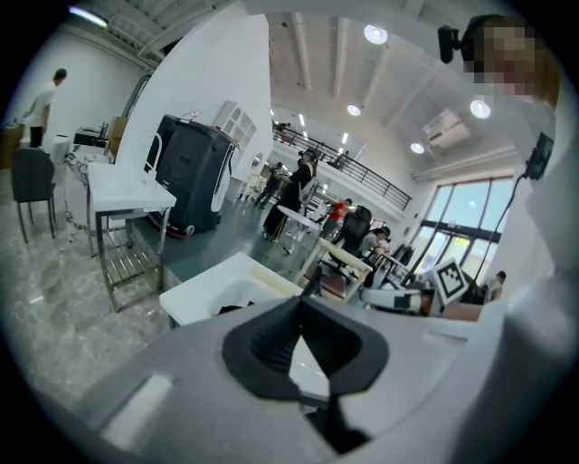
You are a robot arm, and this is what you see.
* **the spot at pixel 203,269 camera depth:** 101 centimeters.
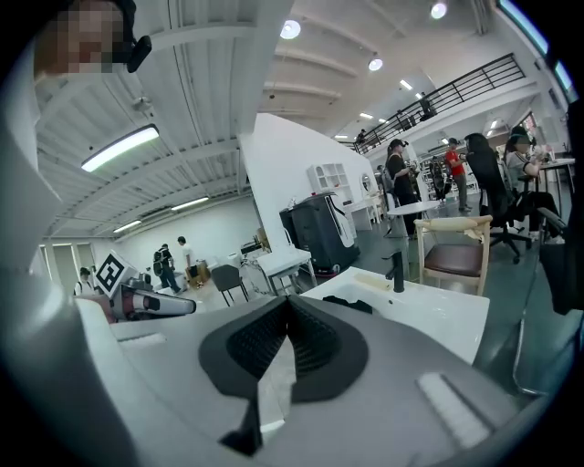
* **the spot at pixel 259,154 camera depth:** 204 centimeters.
